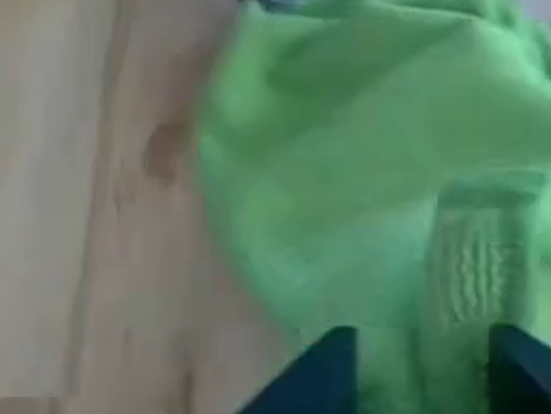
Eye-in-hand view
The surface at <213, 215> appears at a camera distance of 27.0 cm.
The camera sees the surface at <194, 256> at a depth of 26.7 cm.
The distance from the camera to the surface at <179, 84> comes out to 31.2 cm.
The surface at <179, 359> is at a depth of 24.7 cm.
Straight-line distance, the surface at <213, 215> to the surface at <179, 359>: 5.6 cm.
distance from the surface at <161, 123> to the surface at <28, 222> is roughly 6.7 cm
